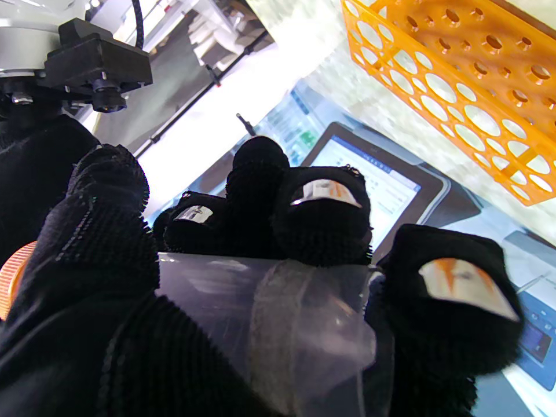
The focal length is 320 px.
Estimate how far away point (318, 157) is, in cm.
94.2
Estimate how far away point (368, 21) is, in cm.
25.5
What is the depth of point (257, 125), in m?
1.206
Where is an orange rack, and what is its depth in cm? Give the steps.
Pixel: (523, 96)
Opposite edges: (438, 129), (526, 23)
Size in the image = sqrt((526 - 438)^2 + (129 - 23)^2) = 138 px
Actual size: about 10.6 cm
Distance from the camera = focal length * actual size / size in the image = 320 * 10.6 / 138 = 24.6 cm
